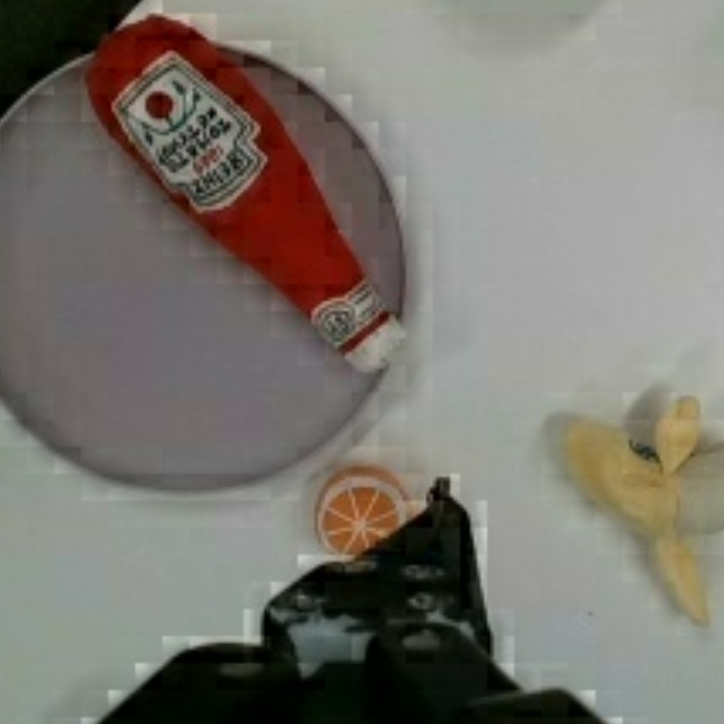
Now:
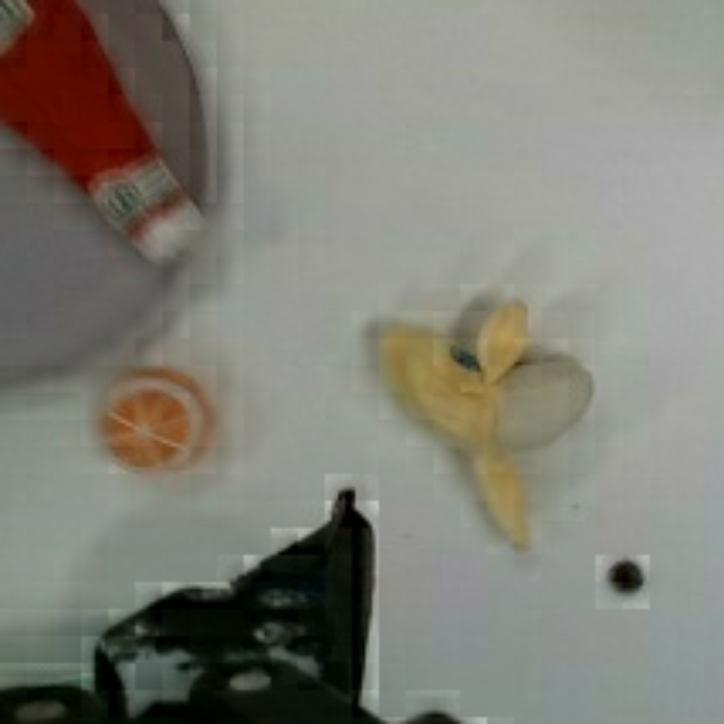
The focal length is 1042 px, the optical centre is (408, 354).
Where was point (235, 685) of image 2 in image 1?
on the gripper
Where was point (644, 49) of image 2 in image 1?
out of view
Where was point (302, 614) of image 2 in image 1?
on the gripper
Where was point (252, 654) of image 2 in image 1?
on the gripper
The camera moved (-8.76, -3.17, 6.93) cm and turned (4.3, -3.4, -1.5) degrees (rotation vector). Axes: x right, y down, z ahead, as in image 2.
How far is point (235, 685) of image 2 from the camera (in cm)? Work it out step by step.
In image 1: it moves with the camera, so can't triangulate
Depth by eye ≈ 10.1 cm
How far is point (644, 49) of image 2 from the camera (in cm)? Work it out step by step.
In image 1: out of view, so can't triangulate
Depth by eye ≈ 55.9 cm
